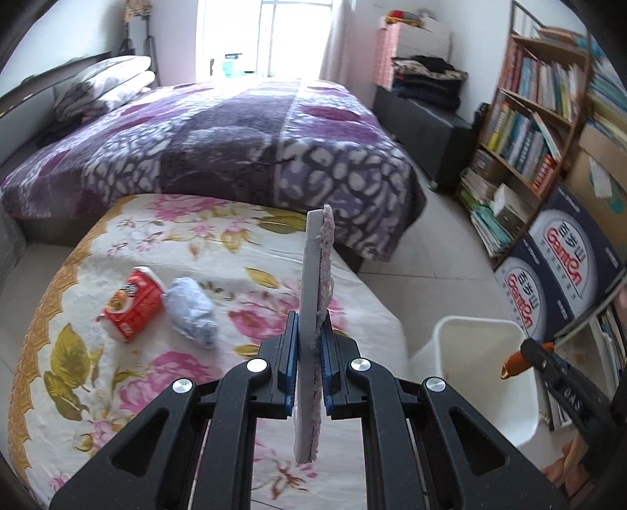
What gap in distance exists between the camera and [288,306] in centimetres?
30.3

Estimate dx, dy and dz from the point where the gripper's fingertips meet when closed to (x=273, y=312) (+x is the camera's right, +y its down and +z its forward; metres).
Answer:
(-0.044, 0.031, 0.165)

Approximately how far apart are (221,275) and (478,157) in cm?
116.1

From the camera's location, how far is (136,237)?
34.1cm

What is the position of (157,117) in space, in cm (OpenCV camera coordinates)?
(-52.1, -49.2, 60.2)

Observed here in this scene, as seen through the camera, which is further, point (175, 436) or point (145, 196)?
point (145, 196)

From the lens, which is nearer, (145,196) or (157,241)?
(157,241)

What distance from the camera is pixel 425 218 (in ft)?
3.10

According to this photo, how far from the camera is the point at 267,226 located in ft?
1.32

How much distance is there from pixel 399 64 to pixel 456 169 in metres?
0.90

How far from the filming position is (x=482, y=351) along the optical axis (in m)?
0.36

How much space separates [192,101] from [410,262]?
3.455 ft

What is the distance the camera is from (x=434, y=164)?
3.428 feet

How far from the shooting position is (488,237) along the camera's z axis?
76.5cm

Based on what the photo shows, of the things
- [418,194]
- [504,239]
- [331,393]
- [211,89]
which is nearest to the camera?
[331,393]

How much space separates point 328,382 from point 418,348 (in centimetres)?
59.1

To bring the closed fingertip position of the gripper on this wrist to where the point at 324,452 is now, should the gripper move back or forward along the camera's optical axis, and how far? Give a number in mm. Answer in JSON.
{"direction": "forward", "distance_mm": 59}

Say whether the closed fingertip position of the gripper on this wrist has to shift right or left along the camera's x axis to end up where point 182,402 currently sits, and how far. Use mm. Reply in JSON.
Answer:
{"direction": "left", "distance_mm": 36}

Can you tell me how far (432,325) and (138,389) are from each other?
68.2cm

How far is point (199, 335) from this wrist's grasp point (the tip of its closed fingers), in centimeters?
15.9

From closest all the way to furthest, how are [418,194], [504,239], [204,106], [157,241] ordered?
[157,241] < [418,194] < [204,106] < [504,239]

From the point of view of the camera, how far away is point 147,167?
0.42 metres

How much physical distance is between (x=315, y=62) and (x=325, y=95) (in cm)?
144.3

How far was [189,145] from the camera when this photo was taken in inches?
16.78

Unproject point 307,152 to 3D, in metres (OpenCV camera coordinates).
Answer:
(-0.002, -0.209, 0.439)

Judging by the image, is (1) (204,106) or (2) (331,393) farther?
(1) (204,106)

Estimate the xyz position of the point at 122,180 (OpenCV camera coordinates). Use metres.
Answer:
(-0.444, -0.190, 0.427)
